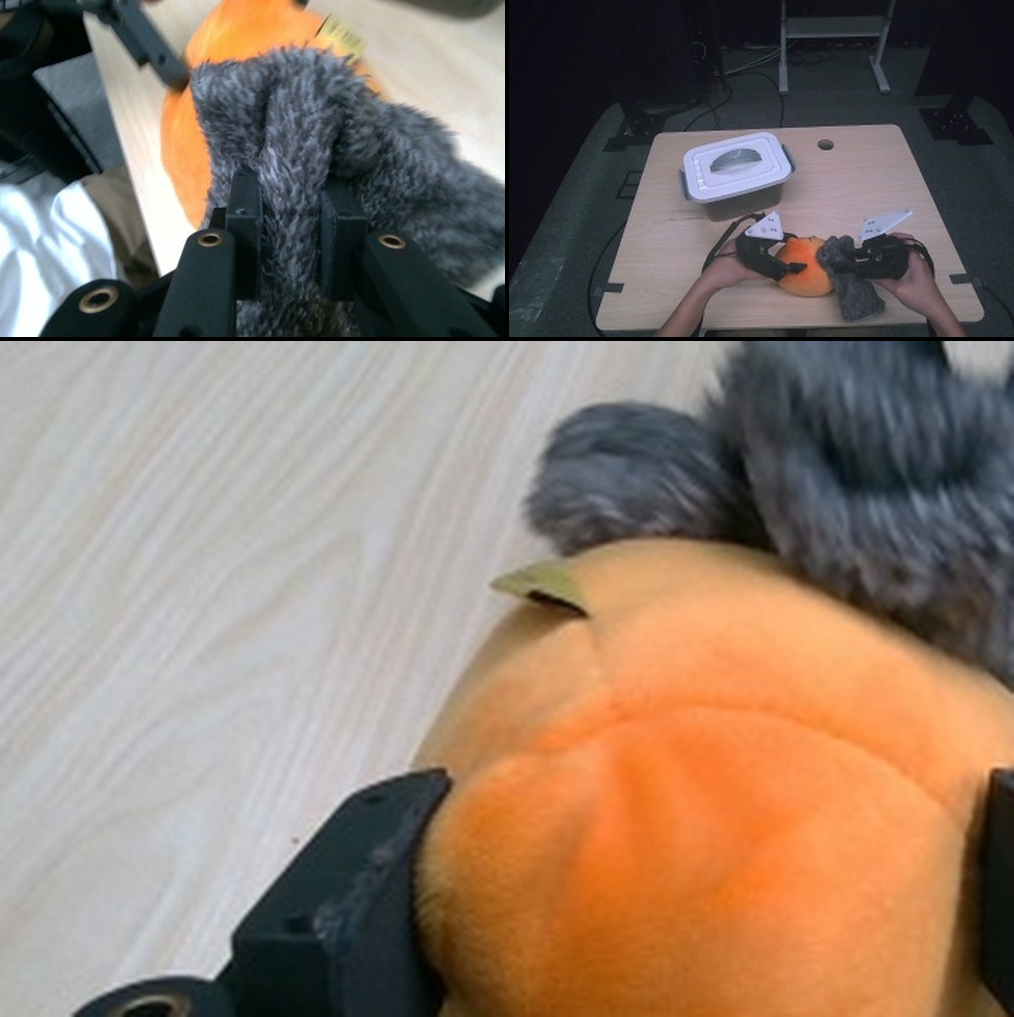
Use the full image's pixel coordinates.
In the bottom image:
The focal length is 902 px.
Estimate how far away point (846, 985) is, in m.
0.083
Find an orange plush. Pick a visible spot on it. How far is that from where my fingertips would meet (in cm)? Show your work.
Where the fingertips would meet: at (713, 832), depth ~ 11.4 cm
Orange plush: at (713, 940), depth ~ 8.2 cm
Ahead = object depth - fingertip depth = 8.2 - 11.4 = -3.2 cm
Right of the fingertips ~ -0.3 cm
Down from the fingertips ~ 0.8 cm
Total distance = sqrt(ahead**2 + right**2 + down**2) = sqrt((-3.2)**2 + (-0.3)**2 + 0.8**2) = 3.3 cm
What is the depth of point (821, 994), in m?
0.082
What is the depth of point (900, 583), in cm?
11.9
